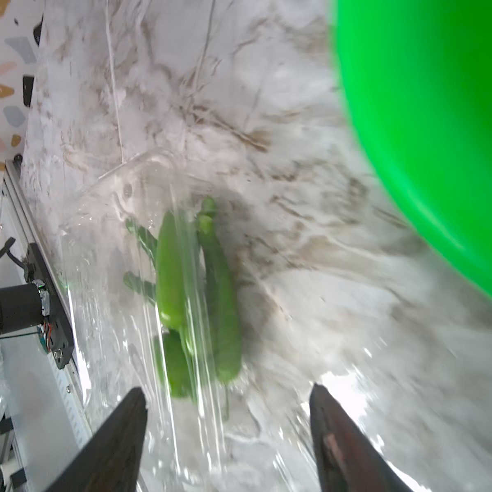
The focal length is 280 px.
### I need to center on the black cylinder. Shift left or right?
left

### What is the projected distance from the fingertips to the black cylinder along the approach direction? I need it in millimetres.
256mm

